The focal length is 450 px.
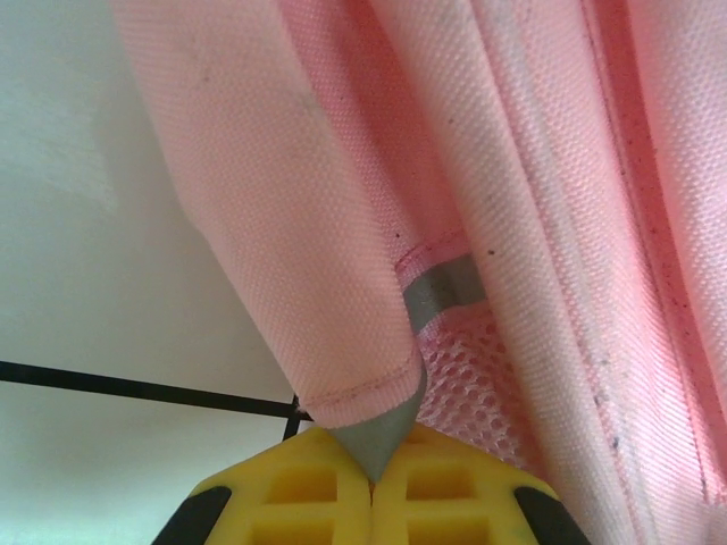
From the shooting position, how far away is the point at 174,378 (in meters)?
0.110

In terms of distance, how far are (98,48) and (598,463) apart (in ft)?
0.459

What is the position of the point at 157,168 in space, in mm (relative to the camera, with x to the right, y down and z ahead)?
(-49, -26, 108)

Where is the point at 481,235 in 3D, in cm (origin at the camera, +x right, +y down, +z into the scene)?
(2.1, -0.7, 7.9)

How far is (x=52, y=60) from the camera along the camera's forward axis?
9.7cm

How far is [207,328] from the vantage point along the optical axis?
0.373 feet

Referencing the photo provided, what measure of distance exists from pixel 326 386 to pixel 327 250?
2.1 cm

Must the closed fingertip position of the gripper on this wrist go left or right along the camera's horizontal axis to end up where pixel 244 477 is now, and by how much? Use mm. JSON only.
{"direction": "left", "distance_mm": 19}

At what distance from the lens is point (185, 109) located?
0.213 ft

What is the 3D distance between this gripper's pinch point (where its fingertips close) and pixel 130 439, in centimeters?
5.7

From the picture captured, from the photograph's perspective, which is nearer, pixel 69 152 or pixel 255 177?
pixel 255 177

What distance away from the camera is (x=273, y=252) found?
6.9cm

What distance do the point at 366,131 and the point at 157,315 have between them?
66 millimetres

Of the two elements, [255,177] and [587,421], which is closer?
[255,177]

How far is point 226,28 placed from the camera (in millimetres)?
62

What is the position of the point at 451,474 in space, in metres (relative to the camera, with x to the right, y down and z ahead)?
(0.014, 0.031, 0.071)

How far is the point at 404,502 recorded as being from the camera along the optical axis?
2.37 inches

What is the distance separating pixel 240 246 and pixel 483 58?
4.9 cm

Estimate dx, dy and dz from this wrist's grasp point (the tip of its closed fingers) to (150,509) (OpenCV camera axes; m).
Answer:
(-0.052, 0.022, 0.013)

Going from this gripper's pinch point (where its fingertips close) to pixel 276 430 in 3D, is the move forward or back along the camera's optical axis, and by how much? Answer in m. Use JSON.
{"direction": "forward", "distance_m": 0.029}

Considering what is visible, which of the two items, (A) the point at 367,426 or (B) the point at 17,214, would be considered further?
(B) the point at 17,214

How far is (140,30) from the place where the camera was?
2.46 inches

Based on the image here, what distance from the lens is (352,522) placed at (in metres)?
0.056

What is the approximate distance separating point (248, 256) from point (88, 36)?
0.074m

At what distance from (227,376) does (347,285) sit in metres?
0.062
